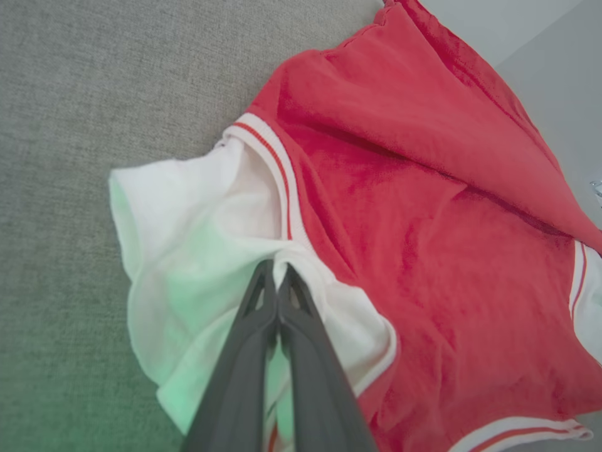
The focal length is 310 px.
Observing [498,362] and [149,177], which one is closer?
[149,177]

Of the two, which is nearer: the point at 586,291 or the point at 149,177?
the point at 149,177

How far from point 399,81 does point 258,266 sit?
0.171 metres

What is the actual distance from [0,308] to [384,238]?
0.486 ft

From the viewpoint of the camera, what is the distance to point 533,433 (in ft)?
0.566

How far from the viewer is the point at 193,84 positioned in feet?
0.429

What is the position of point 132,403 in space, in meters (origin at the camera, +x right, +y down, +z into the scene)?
(-0.053, 0.056, 0.094)

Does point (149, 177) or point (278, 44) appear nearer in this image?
point (149, 177)

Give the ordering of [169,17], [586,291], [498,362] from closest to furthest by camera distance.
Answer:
[169,17] < [498,362] < [586,291]

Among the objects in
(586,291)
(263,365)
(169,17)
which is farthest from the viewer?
(586,291)

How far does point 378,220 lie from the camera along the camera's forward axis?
15.4 cm

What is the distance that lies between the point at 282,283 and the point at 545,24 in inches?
33.58

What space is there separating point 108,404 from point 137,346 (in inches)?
0.79

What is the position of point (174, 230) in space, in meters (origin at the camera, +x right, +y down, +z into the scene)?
(-0.040, 0.001, 0.096)

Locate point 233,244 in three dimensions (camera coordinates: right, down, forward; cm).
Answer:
(-2.0, 0.6, 9.2)

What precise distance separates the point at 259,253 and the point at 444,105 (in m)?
0.196

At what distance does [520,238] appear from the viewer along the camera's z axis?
0.752 ft

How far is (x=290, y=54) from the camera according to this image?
16.8 cm

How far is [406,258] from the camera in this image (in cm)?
15.9

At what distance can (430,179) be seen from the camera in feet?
0.594

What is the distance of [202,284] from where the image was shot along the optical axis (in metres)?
0.090

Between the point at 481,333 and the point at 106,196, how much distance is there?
19.5cm

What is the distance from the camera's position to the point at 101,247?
3.89 inches
